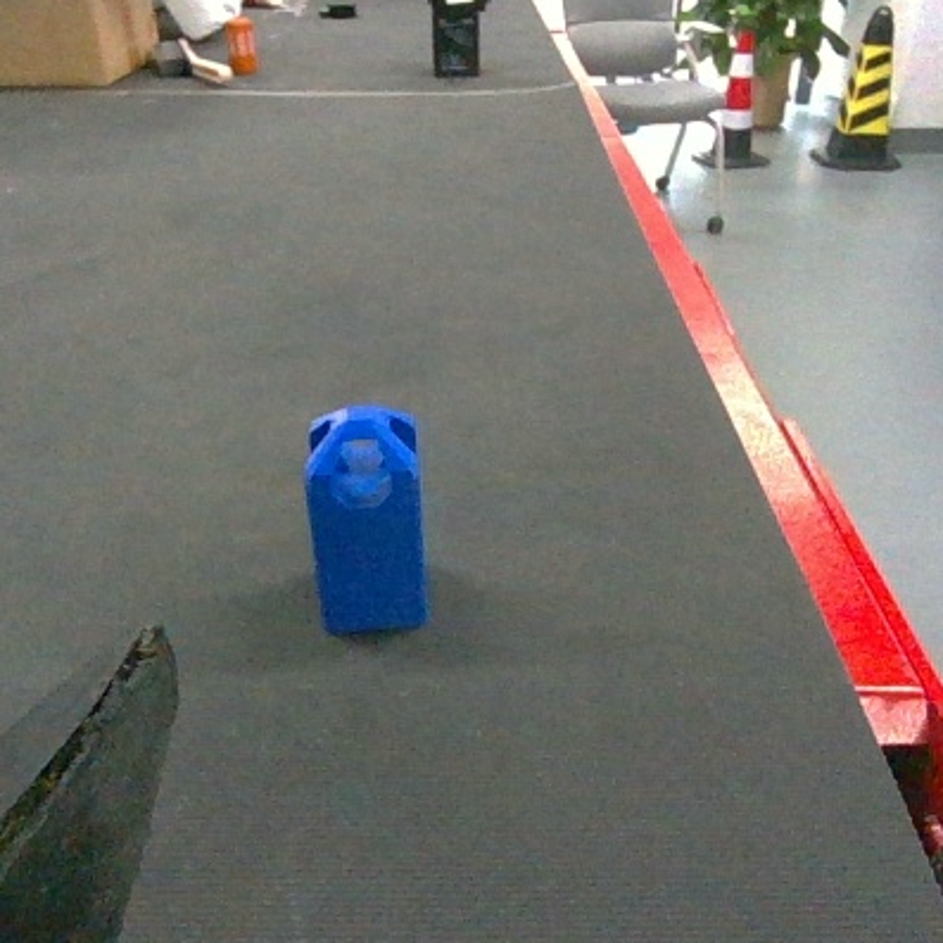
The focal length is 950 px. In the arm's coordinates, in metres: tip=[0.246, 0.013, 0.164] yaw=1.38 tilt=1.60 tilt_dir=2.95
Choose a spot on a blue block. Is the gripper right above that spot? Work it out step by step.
Blue block: pixel (366, 523)
Going straight down, the gripper lands: below the picture
Offset right in the picture ≈ -0.053 m
Offset up in the picture ≈ 0.245 m
Picture right, in the arm's axes = (cos(yaw), sin(yaw)) = (cos(1.38), sin(1.38)) = (0.190, 0.982)
Picture up, in the arm's axes = (-sin(yaw), cos(yaw)) = (-0.982, 0.190)
Move = offset right × picture right + offset up × picture up = -0.053 × (0.190, 0.982) + 0.245 × (-0.982, 0.190) = (-0.251, -0.005) m
New position = tip + move = (0.246, 0.013) + (-0.251, -0.005) = (-0.005, 0.008) m
Distance to move = √((-0.251)² + (-0.005)²) = 0.251 m
Lined up (within 0.02 m)? 0.251 ≥ 0.02, so no
